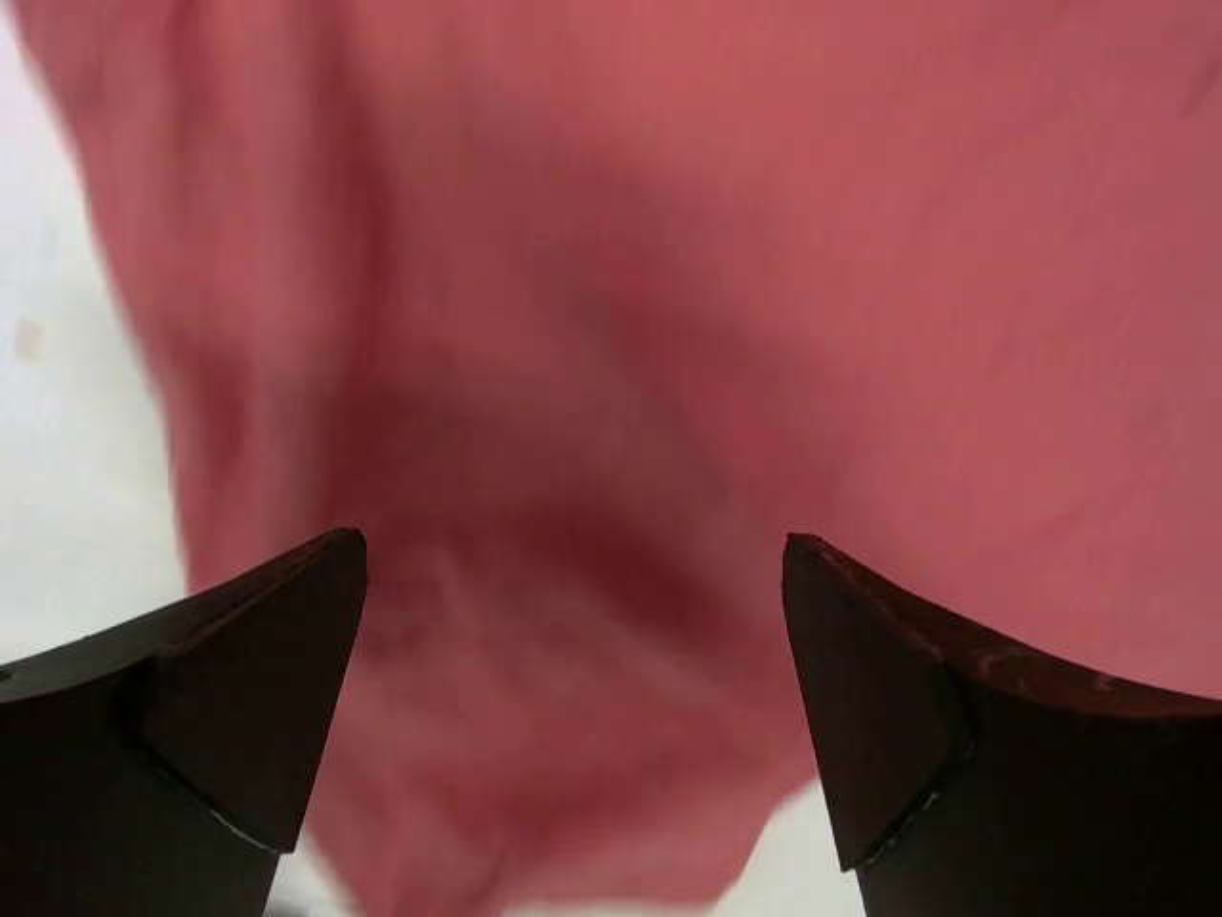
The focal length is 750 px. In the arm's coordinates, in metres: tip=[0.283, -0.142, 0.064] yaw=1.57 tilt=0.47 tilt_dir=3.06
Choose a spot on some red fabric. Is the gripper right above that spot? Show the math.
Red fabric: at (575, 297)
Where the gripper would land: (570, 455)
Error right in the image: about 0.002 m
Error up in the image: about 0.041 m
Image right, in the arm's axes = (cos(yaw), sin(yaw)) = (cos(1.57), sin(1.57)) = (0.001, 1.000)
Image up, in the arm's axes = (-sin(yaw), cos(yaw)) = (-1.000, 0.001)
Move = error right * image right + error up * image up = 0.002 * (0.001, 1.000) + 0.041 * (-1.000, 0.001) = (-0.041, 0.002) m
Target = tip + move = (0.283, -0.142) + (-0.041, 0.002) = (0.242, -0.140) m
Distance to move = sqrt((-0.041)^2 + 0.002^2) = 0.041 m
Lined up (within 0.02 m)? 0.041 >= 0.02, so no
